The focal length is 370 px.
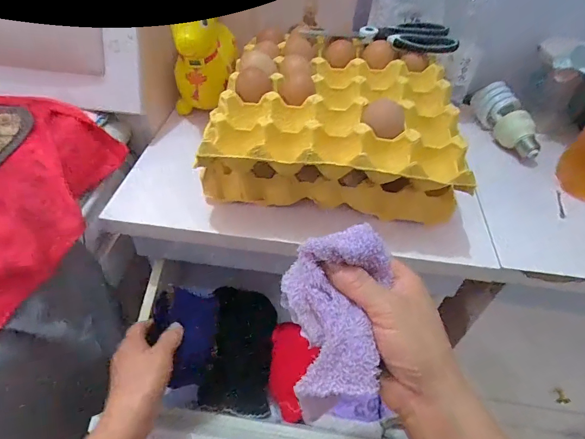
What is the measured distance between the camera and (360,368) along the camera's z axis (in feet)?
0.749

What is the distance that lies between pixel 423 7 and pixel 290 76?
0.877 feet

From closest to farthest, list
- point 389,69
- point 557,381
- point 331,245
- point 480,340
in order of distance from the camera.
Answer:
1. point 331,245
2. point 389,69
3. point 557,381
4. point 480,340

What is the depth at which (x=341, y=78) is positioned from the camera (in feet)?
1.534

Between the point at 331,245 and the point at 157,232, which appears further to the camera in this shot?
the point at 157,232

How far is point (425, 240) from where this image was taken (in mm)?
436

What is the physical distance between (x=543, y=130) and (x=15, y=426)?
75.5cm

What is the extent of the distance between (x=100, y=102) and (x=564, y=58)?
34.55 inches

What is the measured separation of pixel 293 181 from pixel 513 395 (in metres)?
0.665

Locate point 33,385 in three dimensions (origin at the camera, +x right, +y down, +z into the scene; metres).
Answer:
(-0.243, 0.156, 0.347)

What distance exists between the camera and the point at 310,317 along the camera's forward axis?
0.251 m

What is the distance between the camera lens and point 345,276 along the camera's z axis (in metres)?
0.247

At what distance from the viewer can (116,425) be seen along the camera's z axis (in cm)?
30.2

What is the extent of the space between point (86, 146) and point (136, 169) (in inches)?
2.42

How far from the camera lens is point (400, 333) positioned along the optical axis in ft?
0.754

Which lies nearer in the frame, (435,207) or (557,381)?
(435,207)

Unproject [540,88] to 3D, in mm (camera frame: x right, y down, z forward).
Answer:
(386, -203, 574)

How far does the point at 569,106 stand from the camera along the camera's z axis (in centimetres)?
52.8

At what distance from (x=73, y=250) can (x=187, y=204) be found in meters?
0.135

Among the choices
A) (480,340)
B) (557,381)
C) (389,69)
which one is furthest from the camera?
(480,340)

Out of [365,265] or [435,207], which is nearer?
[365,265]

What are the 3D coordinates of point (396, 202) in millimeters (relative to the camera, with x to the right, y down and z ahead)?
(123, -19, 435)

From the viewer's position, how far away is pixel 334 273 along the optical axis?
0.251m
